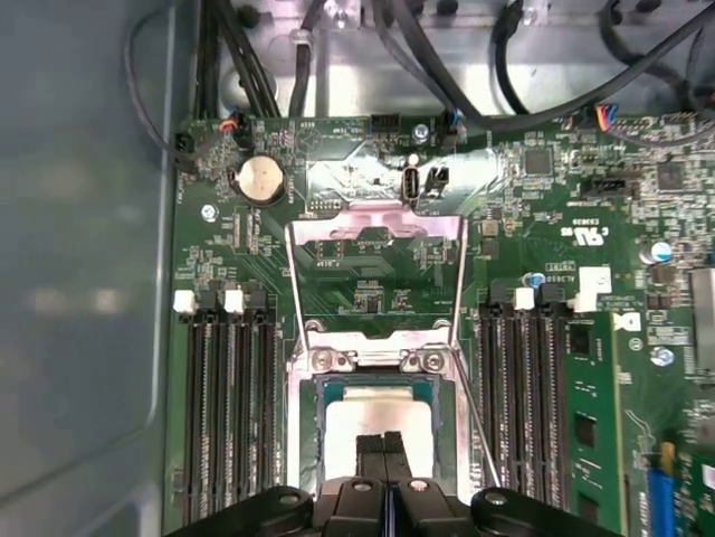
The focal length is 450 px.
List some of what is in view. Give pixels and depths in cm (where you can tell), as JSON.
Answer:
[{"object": "cpu cover", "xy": [380, 229]}, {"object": "thin locking lever", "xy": [479, 425], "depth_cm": 18.4}]

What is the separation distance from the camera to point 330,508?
10.0 cm

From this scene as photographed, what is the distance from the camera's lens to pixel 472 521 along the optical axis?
0.091 meters

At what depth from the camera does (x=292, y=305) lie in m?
0.193

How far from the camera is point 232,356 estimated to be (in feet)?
0.618

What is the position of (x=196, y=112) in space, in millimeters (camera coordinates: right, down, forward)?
(-78, -79, 217)

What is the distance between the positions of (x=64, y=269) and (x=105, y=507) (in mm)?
84

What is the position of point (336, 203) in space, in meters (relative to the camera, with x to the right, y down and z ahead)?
(-0.008, -0.031, 0.197)

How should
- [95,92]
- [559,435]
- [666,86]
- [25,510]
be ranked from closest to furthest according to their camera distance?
[25,510] → [95,92] → [559,435] → [666,86]

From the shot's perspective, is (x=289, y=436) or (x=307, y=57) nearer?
(x=289, y=436)

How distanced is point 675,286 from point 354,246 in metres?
0.140

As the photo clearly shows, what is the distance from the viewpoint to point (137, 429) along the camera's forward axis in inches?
6.74

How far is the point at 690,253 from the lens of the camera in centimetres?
19.1

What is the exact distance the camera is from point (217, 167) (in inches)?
7.90

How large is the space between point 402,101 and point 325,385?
139mm

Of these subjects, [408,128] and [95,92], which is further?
[408,128]

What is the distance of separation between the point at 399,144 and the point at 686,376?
0.158 m

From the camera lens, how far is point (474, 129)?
7.84 inches
